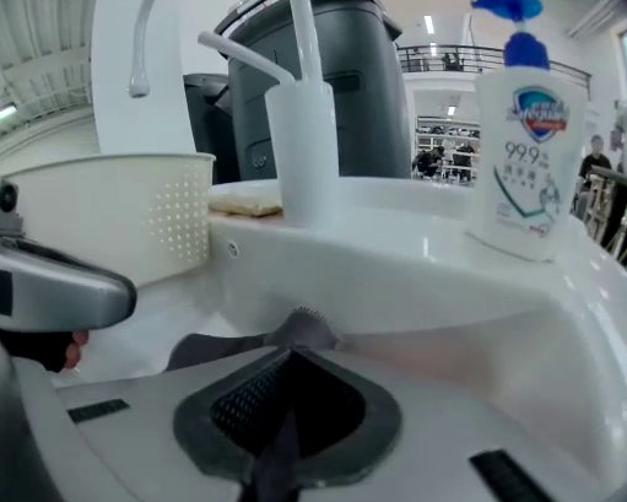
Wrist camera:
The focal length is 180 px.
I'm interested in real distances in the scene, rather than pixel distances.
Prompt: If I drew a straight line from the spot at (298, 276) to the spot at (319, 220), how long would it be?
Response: about 0.052 m

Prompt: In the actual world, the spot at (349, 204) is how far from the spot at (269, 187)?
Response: about 0.128 m

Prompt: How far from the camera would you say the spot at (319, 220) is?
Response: about 0.156 m

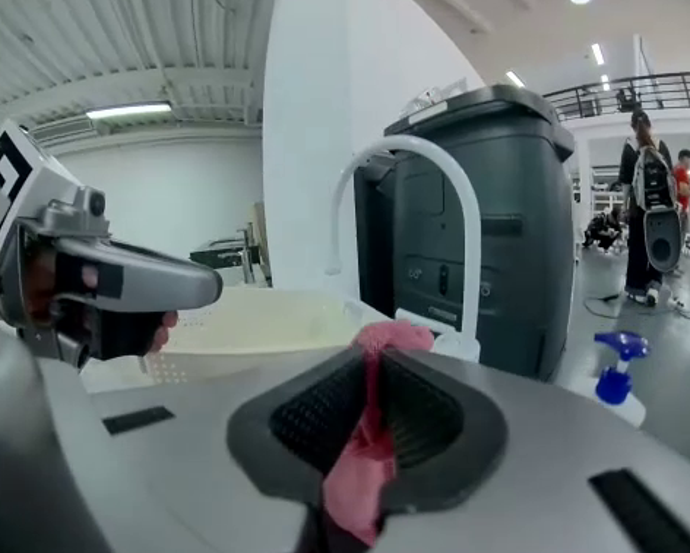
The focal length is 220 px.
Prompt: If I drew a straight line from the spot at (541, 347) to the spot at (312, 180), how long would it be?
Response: about 0.748 m

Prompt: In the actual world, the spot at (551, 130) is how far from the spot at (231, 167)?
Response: about 4.179 m

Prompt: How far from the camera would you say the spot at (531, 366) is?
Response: about 0.432 m

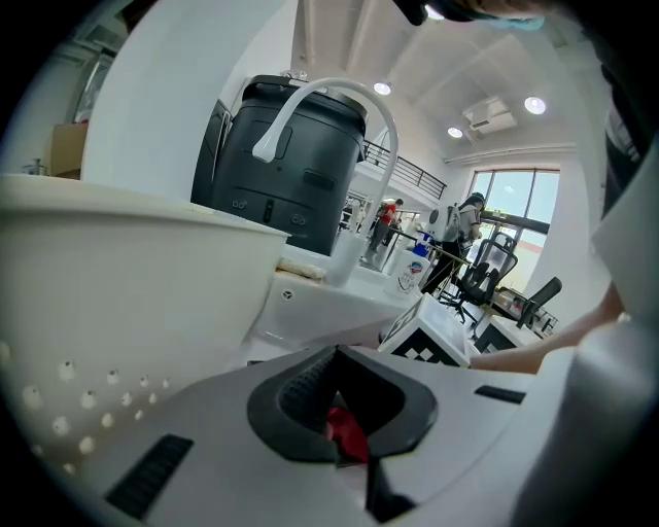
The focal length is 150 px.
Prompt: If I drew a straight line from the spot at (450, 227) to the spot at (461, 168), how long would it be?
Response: about 5.380 m

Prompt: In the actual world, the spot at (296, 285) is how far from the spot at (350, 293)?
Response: about 0.110 m

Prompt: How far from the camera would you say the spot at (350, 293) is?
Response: about 0.310 m

